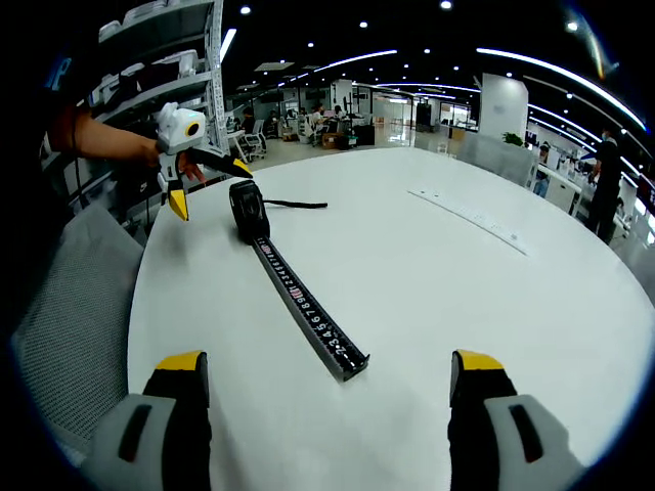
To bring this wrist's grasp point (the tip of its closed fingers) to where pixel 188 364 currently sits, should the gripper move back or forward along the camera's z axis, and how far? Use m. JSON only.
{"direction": "back", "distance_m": 0.044}

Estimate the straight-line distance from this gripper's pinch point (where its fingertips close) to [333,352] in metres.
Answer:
0.035

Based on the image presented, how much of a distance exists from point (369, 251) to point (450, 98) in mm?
6801

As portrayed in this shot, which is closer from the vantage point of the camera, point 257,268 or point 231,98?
point 257,268

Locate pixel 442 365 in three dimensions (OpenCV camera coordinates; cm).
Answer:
(9.7, 9.8, 15.1)

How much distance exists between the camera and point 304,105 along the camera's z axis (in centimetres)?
499.8

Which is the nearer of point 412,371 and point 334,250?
point 412,371

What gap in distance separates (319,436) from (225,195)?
0.485 m

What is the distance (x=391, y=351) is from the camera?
6.61 inches

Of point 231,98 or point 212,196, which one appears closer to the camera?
point 212,196

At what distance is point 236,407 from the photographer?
0.128m

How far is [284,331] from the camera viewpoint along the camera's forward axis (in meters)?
0.188

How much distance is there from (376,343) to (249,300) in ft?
0.448

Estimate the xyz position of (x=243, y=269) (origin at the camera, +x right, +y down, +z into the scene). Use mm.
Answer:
(-109, 21, 254)

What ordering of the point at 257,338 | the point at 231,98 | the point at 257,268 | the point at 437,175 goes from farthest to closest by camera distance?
the point at 231,98 → the point at 437,175 → the point at 257,268 → the point at 257,338

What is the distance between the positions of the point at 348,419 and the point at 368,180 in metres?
0.455

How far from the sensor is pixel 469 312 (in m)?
0.190

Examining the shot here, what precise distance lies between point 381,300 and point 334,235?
0.124m

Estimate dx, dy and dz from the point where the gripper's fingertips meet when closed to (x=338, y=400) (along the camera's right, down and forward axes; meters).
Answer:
(0.002, 0.051, 0.012)

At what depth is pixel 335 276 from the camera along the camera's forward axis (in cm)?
24.1

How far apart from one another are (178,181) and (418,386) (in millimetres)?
383

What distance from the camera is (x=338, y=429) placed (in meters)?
0.119

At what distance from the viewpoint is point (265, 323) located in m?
0.195

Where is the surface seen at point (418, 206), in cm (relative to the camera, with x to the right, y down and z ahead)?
(16.1, -8.6, 37.0)

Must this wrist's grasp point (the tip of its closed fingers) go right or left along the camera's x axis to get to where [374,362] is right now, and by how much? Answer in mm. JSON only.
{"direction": "right", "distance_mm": 32}

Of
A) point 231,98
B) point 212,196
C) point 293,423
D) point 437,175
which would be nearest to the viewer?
point 293,423

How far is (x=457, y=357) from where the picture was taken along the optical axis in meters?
0.089
